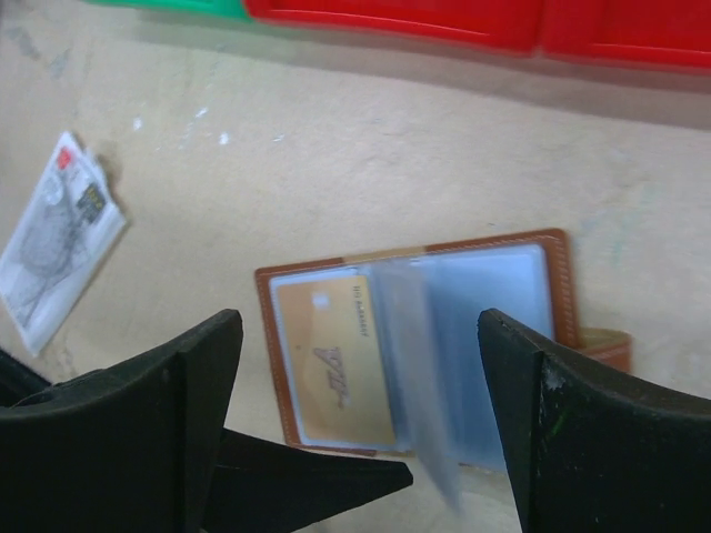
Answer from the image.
* **claw tip to the gold credit card at <331, 361> distance:** 9 centimetres
* **the white card at <61, 239> L-R distance from jaws:** 22 centimetres to the left
* **the white card at <61, 239> depth:** 31 centimetres
* **gripper advance to level with the brown card holder at <561, 289>:** 2 centimetres
* **L/R of the brown card holder at <561, 289> w.r.t. gripper:** right
